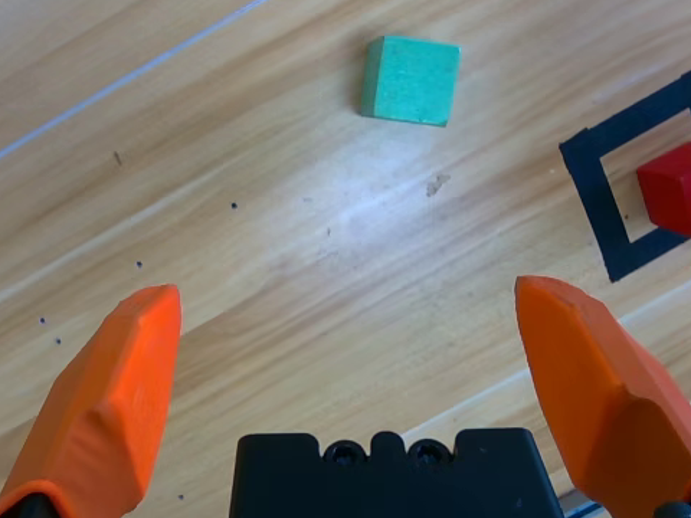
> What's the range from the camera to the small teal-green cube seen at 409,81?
Roughly 288 mm from the viewpoint.
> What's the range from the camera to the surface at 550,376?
Roughly 121 mm from the viewpoint.
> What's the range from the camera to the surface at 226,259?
Roughly 340 mm from the viewpoint.
